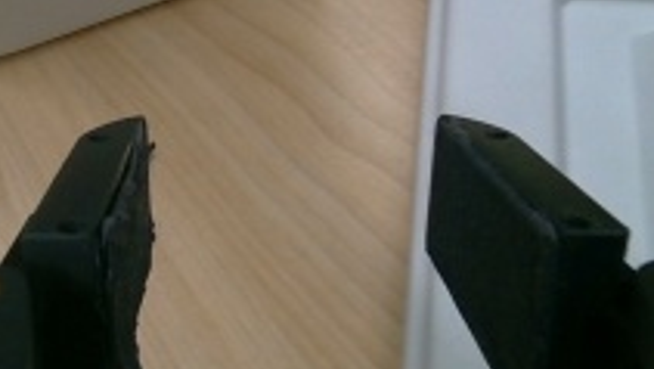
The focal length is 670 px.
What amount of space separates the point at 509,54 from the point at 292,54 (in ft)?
0.255

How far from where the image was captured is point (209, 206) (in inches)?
9.13

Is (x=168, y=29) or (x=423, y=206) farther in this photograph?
(x=168, y=29)

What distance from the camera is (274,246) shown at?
226mm

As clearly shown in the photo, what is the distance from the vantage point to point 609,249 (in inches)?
2.90

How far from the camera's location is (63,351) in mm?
73

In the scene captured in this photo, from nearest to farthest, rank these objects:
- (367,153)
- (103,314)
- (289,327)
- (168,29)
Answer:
(103,314) < (289,327) < (367,153) < (168,29)

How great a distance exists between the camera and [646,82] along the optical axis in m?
0.219

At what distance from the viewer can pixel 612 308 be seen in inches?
3.01

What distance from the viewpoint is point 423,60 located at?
0.249 meters

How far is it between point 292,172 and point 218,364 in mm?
68

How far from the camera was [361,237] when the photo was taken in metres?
0.226

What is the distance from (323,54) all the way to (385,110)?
0.033 meters

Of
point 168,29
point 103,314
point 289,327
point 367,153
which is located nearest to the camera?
point 103,314

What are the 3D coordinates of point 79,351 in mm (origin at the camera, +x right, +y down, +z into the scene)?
(-27, 18, 73)

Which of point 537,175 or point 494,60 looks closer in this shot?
point 537,175

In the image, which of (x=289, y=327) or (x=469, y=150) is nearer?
(x=469, y=150)

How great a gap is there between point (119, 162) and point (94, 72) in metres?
0.186

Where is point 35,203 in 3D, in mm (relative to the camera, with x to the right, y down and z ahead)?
(-106, 7, 235)

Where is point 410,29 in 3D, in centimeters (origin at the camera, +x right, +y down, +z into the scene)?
(3.1, -5.8, 25.4)

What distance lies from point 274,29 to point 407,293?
0.111m

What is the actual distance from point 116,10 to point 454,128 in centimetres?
19.6

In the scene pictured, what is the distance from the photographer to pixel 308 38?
0.255 m
